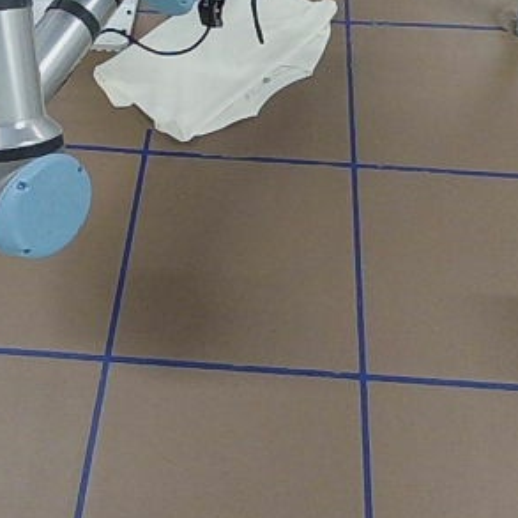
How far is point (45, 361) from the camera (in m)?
1.02
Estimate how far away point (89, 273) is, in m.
1.10
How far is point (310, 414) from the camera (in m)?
0.97
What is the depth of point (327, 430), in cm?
96.0
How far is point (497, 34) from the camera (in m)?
1.44
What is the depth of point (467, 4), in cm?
149.8
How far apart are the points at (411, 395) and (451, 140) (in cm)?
51.4
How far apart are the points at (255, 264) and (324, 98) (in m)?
0.41
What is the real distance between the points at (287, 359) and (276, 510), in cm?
21.2
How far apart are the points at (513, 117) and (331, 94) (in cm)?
36.4
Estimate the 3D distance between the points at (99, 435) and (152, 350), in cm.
14.5
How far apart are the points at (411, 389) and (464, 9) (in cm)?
90.2
